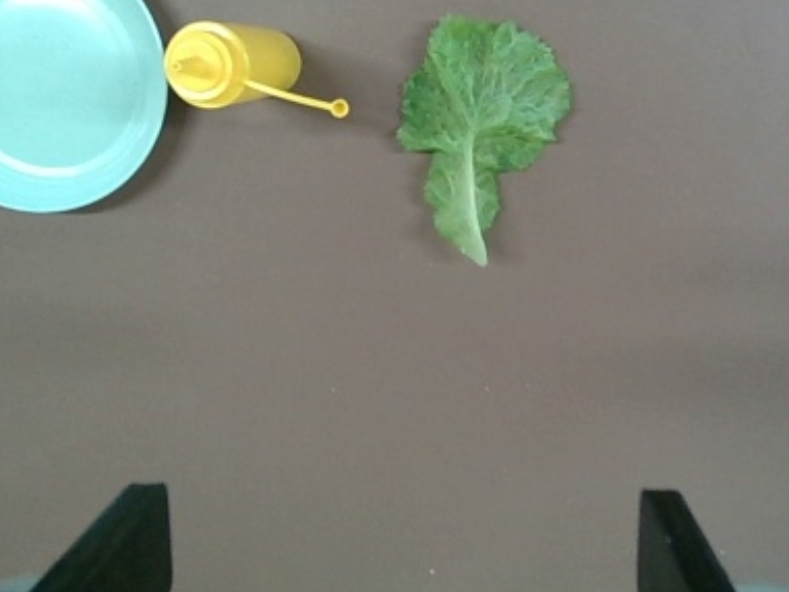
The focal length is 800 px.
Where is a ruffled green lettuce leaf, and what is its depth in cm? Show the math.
Position in the image: (481, 121)
Edges: (427, 205), (525, 30)
Apparent size = sqrt((525 - 427)^2 + (205 - 30)^2) = 201 px
Physical size ≈ 14.2 cm
Distance = focal length * physical size / apparent size = 800 * 14.2 / 201 = 56.5 cm
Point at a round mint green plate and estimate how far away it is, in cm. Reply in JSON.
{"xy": [27, 69], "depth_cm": 57.7}
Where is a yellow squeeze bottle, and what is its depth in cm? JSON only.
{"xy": [237, 65], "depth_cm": 43.9}
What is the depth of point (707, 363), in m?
0.62
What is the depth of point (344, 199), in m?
0.60
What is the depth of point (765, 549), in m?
0.65
